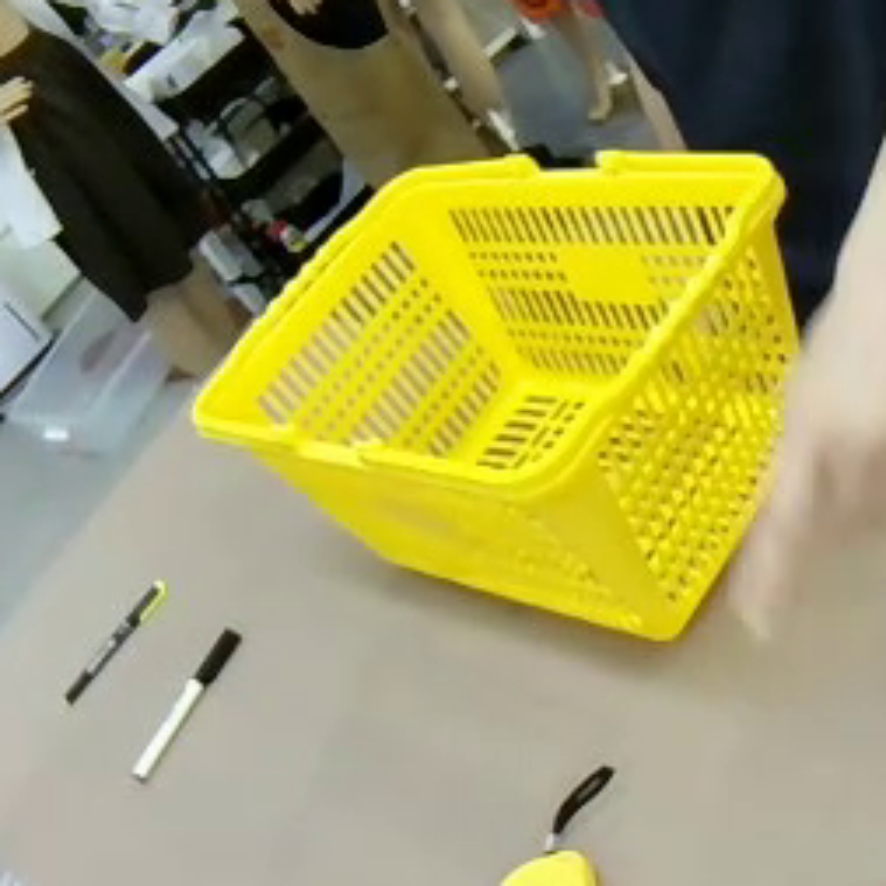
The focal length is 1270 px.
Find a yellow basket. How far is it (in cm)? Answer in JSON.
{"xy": [523, 376], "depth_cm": 96.5}
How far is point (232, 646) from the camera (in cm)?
95.9
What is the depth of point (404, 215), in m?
0.876
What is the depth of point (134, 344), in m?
3.517
